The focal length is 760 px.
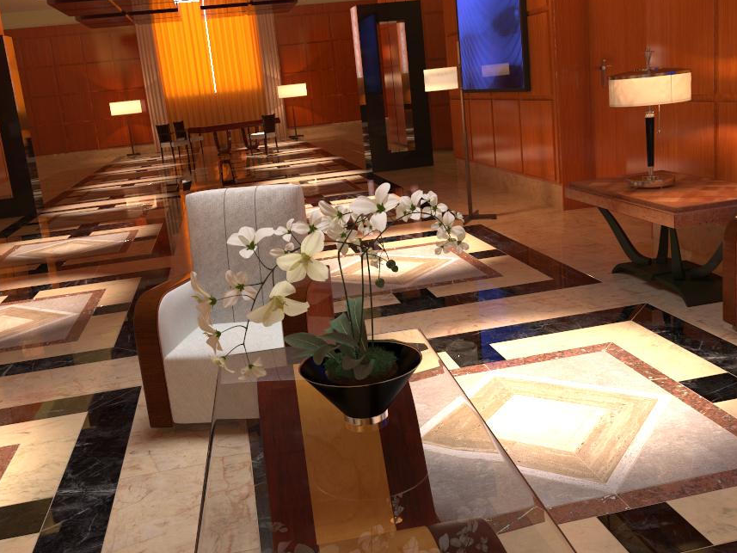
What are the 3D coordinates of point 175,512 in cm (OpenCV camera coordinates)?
(-67, 81, 267)

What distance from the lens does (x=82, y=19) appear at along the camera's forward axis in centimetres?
1615

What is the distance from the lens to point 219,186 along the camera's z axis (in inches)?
474

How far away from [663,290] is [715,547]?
2.57m

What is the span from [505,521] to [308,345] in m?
0.75

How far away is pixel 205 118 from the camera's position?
22.1m

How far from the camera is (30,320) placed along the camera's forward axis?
209 inches

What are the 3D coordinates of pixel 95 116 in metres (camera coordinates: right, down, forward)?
(-7.76, -4.56, 21.54)

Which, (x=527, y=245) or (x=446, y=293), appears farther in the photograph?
(x=527, y=245)

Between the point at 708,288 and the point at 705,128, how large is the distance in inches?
47.8

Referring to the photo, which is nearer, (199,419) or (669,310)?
(199,419)

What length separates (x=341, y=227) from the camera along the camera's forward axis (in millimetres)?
2111

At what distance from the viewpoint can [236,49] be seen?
21.7 metres

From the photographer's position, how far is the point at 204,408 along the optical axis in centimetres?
320

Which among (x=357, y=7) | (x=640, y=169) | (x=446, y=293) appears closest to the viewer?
(x=446, y=293)

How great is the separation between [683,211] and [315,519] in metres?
2.94

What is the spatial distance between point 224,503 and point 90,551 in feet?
3.33

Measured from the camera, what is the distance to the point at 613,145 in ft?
22.3

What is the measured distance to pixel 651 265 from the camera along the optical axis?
4.68 m

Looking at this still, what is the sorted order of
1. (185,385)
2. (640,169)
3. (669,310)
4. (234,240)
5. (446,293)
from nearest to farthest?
1. (234,240)
2. (185,385)
3. (669,310)
4. (446,293)
5. (640,169)

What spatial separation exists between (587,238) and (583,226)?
1.55ft

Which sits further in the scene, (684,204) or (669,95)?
(669,95)

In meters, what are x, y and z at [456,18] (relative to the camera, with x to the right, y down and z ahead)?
(1.08, -3.19, 9.31)
